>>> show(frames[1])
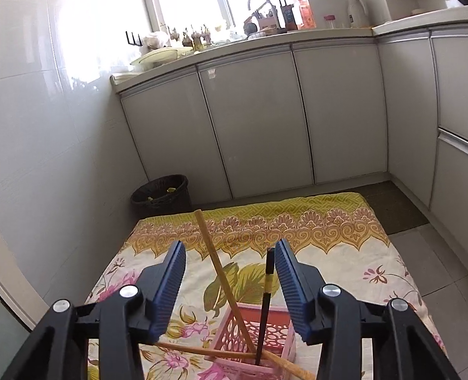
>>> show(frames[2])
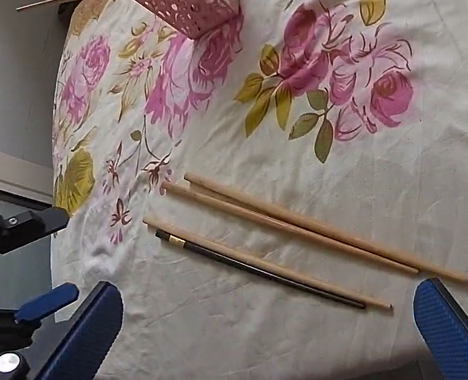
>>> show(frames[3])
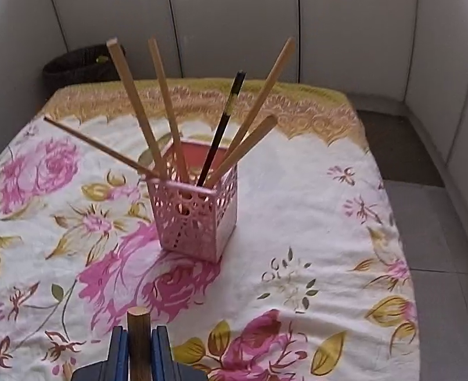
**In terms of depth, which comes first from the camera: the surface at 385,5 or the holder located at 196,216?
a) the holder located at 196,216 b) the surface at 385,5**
a)

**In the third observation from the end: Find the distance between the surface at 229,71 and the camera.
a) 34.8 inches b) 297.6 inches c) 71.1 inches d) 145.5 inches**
a)

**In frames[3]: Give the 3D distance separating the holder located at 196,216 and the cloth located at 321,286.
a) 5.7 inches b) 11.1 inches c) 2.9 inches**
a)

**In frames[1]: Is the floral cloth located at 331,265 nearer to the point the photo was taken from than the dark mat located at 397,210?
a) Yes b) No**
a)

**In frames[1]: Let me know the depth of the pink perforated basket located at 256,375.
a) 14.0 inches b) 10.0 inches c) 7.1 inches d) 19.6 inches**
c)

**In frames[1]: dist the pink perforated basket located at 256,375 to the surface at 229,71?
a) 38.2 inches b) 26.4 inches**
a)

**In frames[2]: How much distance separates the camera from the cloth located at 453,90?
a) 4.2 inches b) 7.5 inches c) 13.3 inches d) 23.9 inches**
b)

